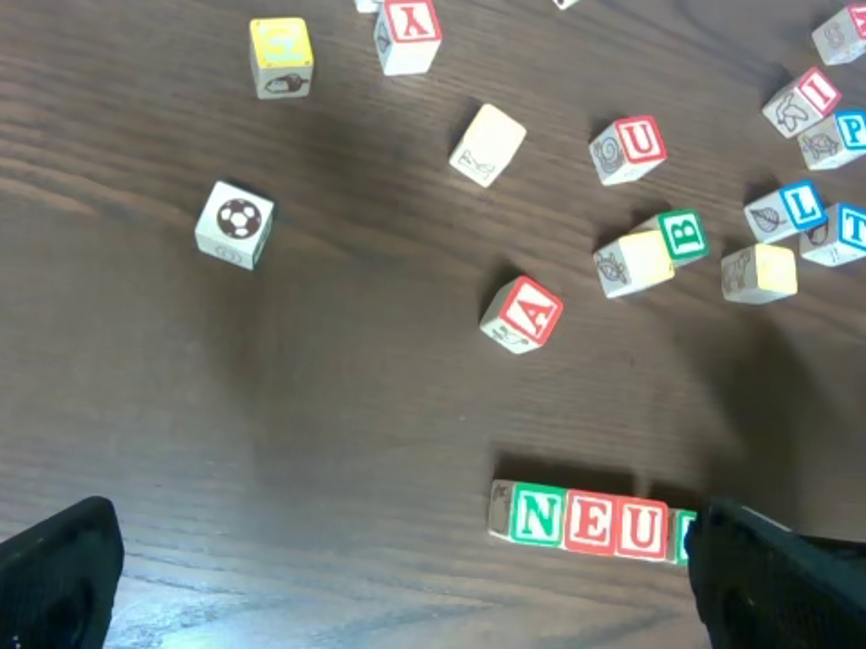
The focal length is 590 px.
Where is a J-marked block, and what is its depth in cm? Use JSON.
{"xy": [758, 269], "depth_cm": 36.0}
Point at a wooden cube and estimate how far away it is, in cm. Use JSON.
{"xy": [630, 150], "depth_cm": 35.6}
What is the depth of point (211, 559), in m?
0.283
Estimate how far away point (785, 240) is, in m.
0.409
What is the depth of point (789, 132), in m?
0.428
